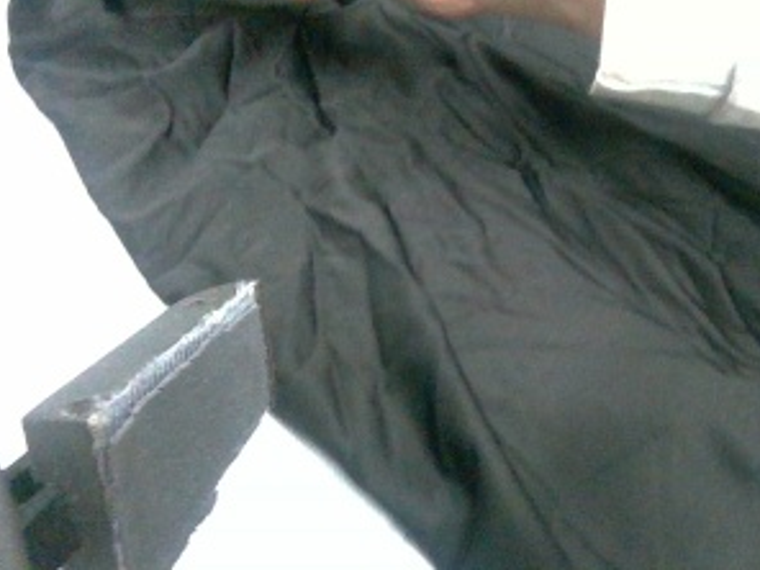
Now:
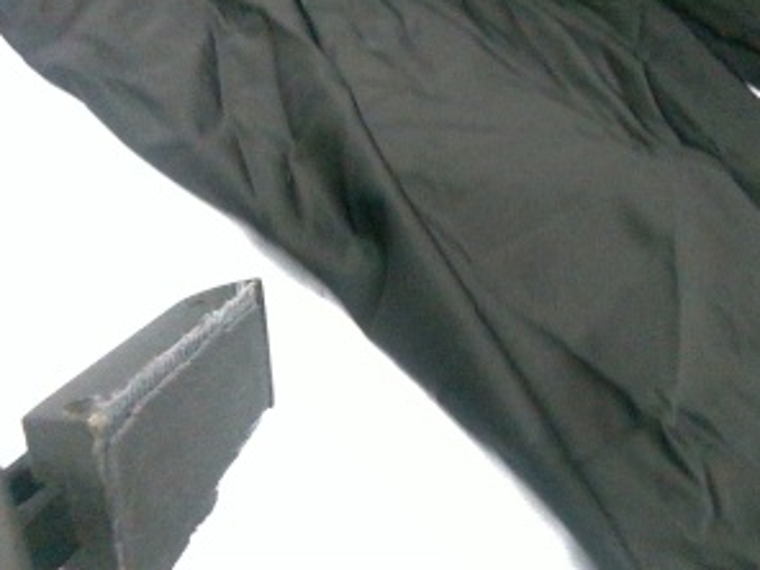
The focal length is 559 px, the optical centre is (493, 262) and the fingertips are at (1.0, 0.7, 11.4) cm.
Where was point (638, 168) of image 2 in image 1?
[727, 389]
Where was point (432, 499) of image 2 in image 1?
out of view
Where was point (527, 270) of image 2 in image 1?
[619, 516]
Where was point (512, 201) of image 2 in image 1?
[599, 432]
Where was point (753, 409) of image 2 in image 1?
out of view
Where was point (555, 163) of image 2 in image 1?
[641, 385]
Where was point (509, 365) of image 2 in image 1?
out of view
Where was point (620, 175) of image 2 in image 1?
[709, 399]
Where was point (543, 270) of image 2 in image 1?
[635, 515]
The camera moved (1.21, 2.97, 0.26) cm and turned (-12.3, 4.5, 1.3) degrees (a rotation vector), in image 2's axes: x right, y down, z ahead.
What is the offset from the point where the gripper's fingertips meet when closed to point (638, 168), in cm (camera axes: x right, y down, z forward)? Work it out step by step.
In image 1: (727, 389)
Lens distortion: small
With the camera's turn undone = (727, 389) rotated by (12.3, -4.5, -1.3) degrees = (673, 260)
Shift in y = 260 - 168 = 92 px
Pixels from centre = 260 - 262 = -2 px
Depth = (focal length * move down - pixels from centre * move ahead) / shift = (559 * 2.97 - (-2) * 0.26) / 92 = (1660.23 - (-0.52)) / 92 = 1660.75 / 92 = 18.1 cm
Right of the camera = (x - centre x) * depth / focal length = (638 - 493) * 18.1 / 559 = 4.7 cm
Down from the camera = (y - centre y) * depth / focal length = (168 - 262) * 18.1 / 559 = -3.0 cm
From the fingertips = (right, down, depth) - fingertips = (4.7, -3.0, 18.1) - (1.0, 0.7, 11.4) = (3.7, -3.7, 6.7) cm
Is that point where the fingertips would close? no
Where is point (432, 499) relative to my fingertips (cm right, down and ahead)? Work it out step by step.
In image 1: out of view, so can't triangulate
Estimated depth ~ 12.3 cm
Right of the camera = (x - centre x) * depth / focal length = (432 - 493) * 12.3 / 559 = -1.3 cm
Down from the camera = (y - centre y) * depth / focal length = (499 - 262) * 12.3 / 559 = 5.2 cm
From the fingertips = (right, down, depth) - fingertips = (-1.3, 5.2, 12.3) - (1.0, 0.7, 11.4) = (-2.3, 4.5, 0.9) cm
Is that point where the fingertips would close? no
